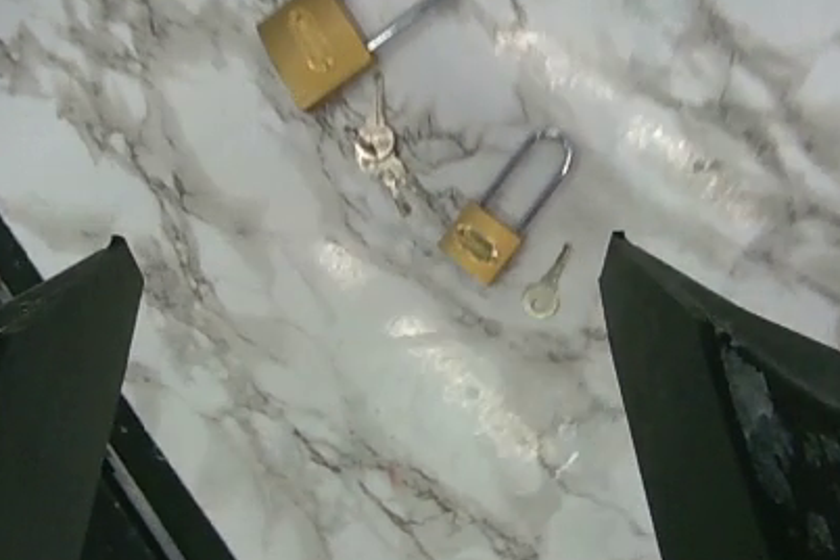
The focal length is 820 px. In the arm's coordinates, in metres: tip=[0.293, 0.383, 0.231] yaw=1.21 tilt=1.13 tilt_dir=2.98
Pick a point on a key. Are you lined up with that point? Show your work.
Key: at (542, 301)
Spot straight below the gripper: (594, 308)
Offset right in the image ≈ -0.023 m
Offset up in the image ≈ 0.003 m
Image right, in the arm's axes = (cos(yaw), sin(yaw)) = (cos(1.21), sin(1.21)) = (0.353, 0.936)
Image up, in the arm's axes = (-sin(yaw), cos(yaw)) = (-0.936, 0.353)
Move = offset right × image right + offset up × image up = -0.023 × (0.353, 0.936) + 0.003 × (-0.936, 0.353) = (-0.011, -0.020) m
New position = tip + move = (0.293, 0.383) + (-0.011, -0.020) = (0.282, 0.363) m
Distance to move = √((-0.011)² + (-0.020)²) = 0.023 m
Lined up (within 0.02 m)? 0.023 ≥ 0.02, so no
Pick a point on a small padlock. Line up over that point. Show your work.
Small padlock: at (318, 47)
Spot straight below the gripper: (594, 308)
Offset right in the image ≈ -0.122 m
Offset up in the image ≈ 0.129 m
Image right, in the arm's axes = (cos(yaw), sin(yaw)) = (cos(1.21), sin(1.21)) = (0.353, 0.936)
Image up, in the arm's axes = (-sin(yaw), cos(yaw)) = (-0.936, 0.353)
Move = offset right × image right + offset up × image up = -0.122 × (0.353, 0.936) + 0.129 × (-0.936, 0.353) = (-0.164, -0.069) m
New position = tip + move = (0.293, 0.383) + (-0.164, -0.069) = (0.129, 0.314) m
Distance to move = √((-0.164)² + (-0.069)²) = 0.178 m
Lined up before the move (within 0.02 m)? 0.178 ≥ 0.02, so no
